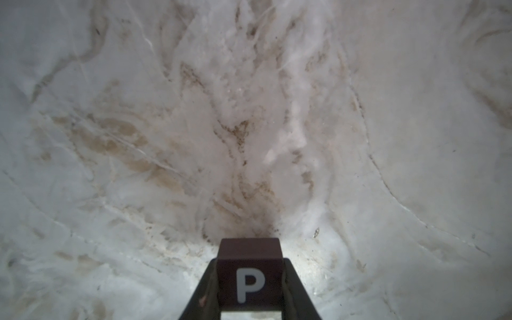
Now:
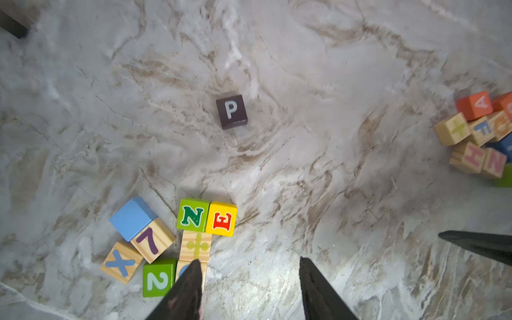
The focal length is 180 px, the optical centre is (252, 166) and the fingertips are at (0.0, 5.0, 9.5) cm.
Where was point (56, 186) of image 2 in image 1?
out of view
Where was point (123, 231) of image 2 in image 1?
out of view
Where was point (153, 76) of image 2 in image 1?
[115, 154]
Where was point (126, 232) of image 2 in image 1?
out of view
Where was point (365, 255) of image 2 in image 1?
out of view
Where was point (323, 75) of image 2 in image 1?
[464, 215]
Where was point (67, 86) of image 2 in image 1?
out of view
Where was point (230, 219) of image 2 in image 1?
out of view
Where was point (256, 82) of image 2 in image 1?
[321, 203]
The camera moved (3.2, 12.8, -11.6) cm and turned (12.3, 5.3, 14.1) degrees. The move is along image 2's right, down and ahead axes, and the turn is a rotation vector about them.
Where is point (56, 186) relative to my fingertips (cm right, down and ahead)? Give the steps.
In image 1: out of view, so can't triangulate
Estimated depth ~ 18.7 cm
Right of the camera ~ -20.5 cm
Down from the camera ~ 1.9 cm
From the fingertips = (right, down, depth) - fingertips = (-20.5, 1.9, 18.7) - (0.0, 5.0, 9.5) = (-20.5, -3.1, 9.2) cm
Would closing now pinch that exact spot? no
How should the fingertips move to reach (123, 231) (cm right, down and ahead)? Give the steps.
In image 1: out of view, so can't triangulate
Estimated depth ~ 17.9 cm
Right of the camera ~ -12.9 cm
Down from the camera ~ 6.1 cm
From the fingertips = (right, down, depth) - fingertips = (-12.9, 6.1, 17.9) - (0.0, 5.0, 9.5) = (-12.9, 1.1, 8.4) cm
Would closing now pinch that exact spot? no
